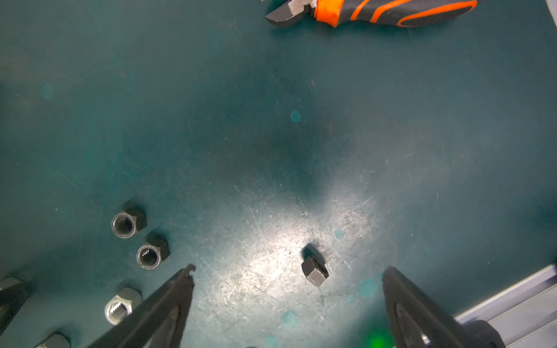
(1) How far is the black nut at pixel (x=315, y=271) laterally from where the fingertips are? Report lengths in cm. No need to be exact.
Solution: 2 to the right
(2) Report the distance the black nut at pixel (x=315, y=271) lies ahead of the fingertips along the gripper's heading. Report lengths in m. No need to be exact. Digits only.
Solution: 0.04
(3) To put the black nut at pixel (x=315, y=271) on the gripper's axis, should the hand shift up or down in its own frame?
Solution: down
